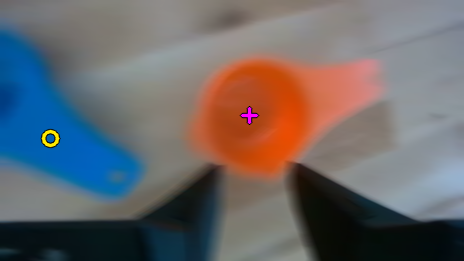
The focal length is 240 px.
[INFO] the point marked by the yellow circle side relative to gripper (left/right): left
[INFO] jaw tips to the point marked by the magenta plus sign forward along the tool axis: 0.105 metres
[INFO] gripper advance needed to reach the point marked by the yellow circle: 0.046 metres
